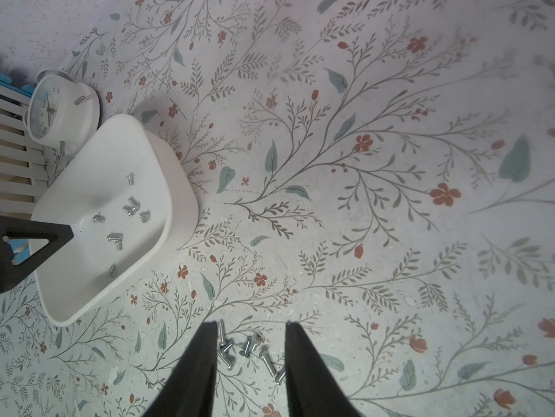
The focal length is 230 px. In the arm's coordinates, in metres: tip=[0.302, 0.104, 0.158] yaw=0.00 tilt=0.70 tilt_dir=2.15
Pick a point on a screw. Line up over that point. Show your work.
Screw: at (265, 352)
Spot straight below the gripper: (315, 275)
Error right in the picture ≈ -0.052 m
Error up in the picture ≈ -0.075 m
Picture right, in the arm's axes = (cos(yaw), sin(yaw)) = (cos(0.00), sin(0.00)) = (1.000, 0.000)
Picture up, in the arm's axes = (-sin(yaw), cos(yaw)) = (0.000, 1.000)
Move = error right × picture right + error up × picture up = -0.052 × (1.000, 0.000) + (-0.075) × (0.000, 1.000) = (-0.052, -0.075) m
Target = tip + move = (0.302, 0.104) + (-0.052, -0.075) = (0.250, 0.029) m
Distance to move = √((-0.052)² + (-0.075)²) = 0.091 m
Lined up before the move (within 0.02 m)? 0.091 ≥ 0.02, so no
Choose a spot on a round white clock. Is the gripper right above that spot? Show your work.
Round white clock: at (61, 116)
Spot straight below the gripper: (315, 275)
Error right in the picture ≈ -0.344 m
Error up in the picture ≈ 0.192 m
Picture right, in the arm's axes = (cos(yaw), sin(yaw)) = (cos(0.00), sin(0.00)) = (1.000, 0.000)
Picture up, in the arm's axes = (-sin(yaw), cos(yaw)) = (0.000, 1.000)
Move = error right × picture right + error up × picture up = -0.344 × (1.000, 0.000) + 0.192 × (0.000, 1.000) = (-0.344, 0.192) m
Target = tip + move = (0.302, 0.104) + (-0.344, 0.192) = (-0.042, 0.296) m
Distance to move = √((-0.344)² + 0.192²) = 0.394 m
Lined up (within 0.02 m)? 0.394 ≥ 0.02, so no
